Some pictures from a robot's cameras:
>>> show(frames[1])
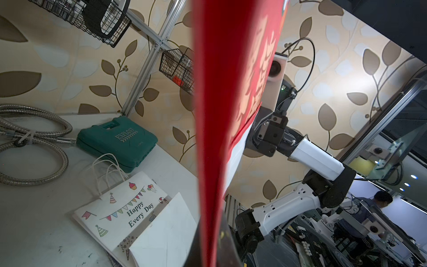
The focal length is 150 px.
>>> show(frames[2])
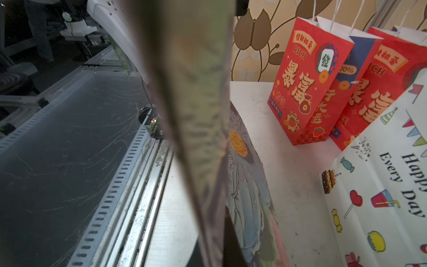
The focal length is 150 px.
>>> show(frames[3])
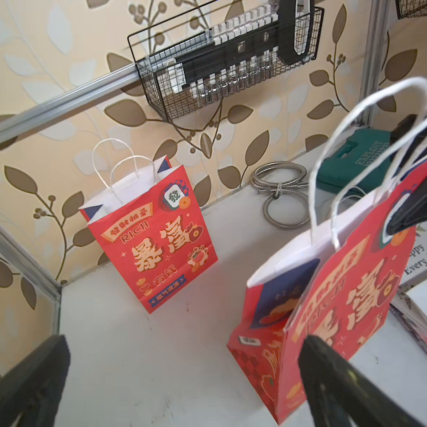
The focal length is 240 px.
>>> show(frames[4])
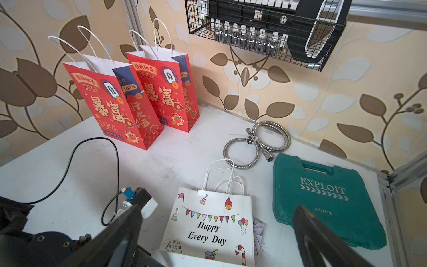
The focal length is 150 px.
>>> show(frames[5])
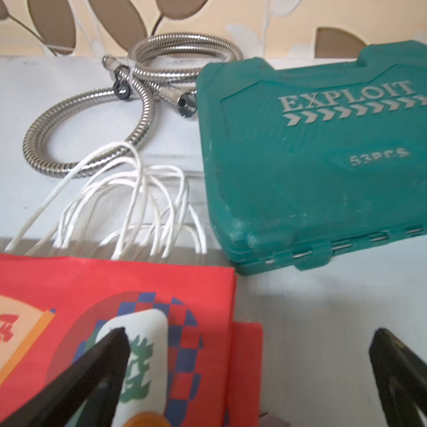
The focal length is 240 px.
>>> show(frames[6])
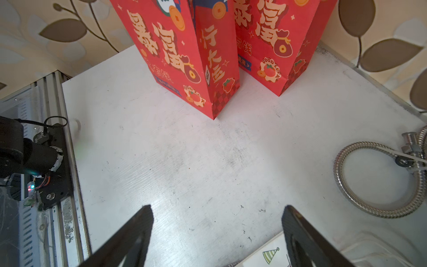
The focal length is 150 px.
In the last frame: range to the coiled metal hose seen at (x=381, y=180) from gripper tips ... 0.347 m
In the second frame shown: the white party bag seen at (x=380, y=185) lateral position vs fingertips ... right: 0.231 m
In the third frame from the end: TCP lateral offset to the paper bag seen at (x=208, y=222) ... left: 0.025 m
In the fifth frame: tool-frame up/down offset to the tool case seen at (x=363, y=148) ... up: 0.050 m
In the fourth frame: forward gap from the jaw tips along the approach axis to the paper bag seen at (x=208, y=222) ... 0.181 m
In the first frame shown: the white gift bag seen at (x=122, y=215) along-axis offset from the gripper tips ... 0.181 m
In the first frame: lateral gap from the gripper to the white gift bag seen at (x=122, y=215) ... left: 0.223 m
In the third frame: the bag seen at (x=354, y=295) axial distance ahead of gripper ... 0.115 m
